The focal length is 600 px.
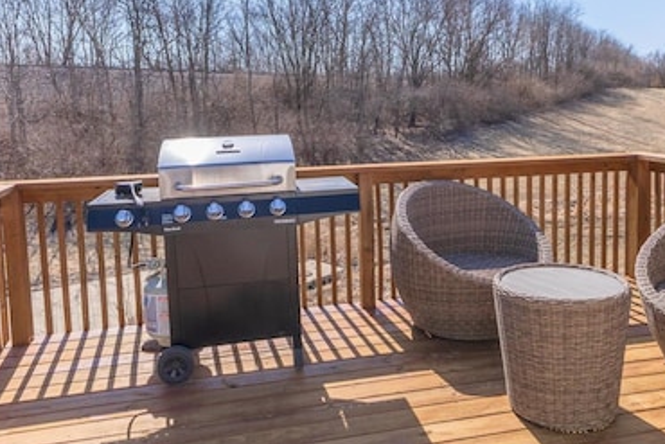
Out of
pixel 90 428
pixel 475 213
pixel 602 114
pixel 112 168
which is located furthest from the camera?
pixel 602 114

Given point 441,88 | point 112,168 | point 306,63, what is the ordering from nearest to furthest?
point 112,168
point 306,63
point 441,88

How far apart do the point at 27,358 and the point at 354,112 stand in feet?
36.5

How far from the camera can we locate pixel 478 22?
17039 millimetres

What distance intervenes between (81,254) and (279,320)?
1.31 m

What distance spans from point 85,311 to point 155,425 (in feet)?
4.25

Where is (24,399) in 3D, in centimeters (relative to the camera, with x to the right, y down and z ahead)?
(-129, 75, 291)

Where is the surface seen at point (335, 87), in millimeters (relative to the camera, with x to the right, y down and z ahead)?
(86, -3099, 13694)

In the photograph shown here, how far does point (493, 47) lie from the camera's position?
1763 cm

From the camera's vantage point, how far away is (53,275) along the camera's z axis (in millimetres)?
7647

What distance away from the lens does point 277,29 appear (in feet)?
42.6

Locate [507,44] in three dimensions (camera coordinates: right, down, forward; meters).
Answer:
(5.57, -5.68, 18.18)

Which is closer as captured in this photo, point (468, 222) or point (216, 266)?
point (216, 266)

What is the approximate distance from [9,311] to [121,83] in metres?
8.86

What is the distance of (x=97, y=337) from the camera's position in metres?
3.63

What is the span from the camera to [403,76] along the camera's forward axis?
15126mm

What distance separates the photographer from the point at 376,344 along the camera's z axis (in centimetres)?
323

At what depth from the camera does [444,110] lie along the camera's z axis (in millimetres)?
15533

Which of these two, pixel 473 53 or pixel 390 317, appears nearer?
pixel 390 317

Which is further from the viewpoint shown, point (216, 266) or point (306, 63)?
point (306, 63)

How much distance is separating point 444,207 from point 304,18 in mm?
10773

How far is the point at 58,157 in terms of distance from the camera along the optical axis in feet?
34.8

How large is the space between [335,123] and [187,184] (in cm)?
1104
